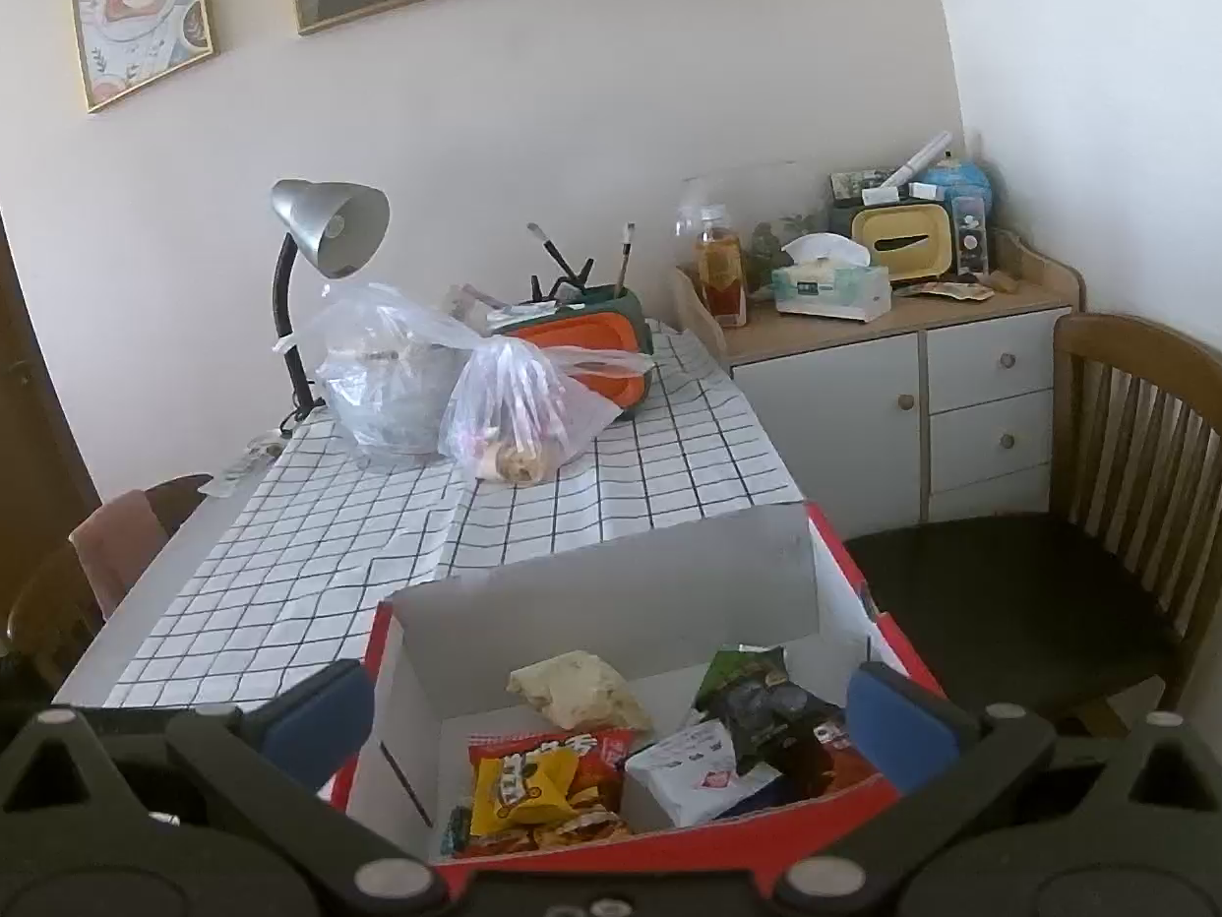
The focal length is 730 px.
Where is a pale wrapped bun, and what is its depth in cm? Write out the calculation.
Location: (575, 684)
Opposite edges: (508, 691), (631, 691)
Apparent size = 631 − 508 = 123 px
Real size ≈ 7.4 cm
Depth = focal length × real size ÷ apparent size = 730 × 7.4 ÷ 123 = 43.9 cm
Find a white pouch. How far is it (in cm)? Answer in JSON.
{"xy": [695, 770], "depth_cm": 32.9}
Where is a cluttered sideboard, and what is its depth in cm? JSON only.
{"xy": [902, 318], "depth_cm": 97.7}
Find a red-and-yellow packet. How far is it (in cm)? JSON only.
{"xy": [545, 775], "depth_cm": 33.9}
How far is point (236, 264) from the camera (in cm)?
112.2
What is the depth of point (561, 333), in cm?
82.5
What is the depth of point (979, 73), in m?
1.005
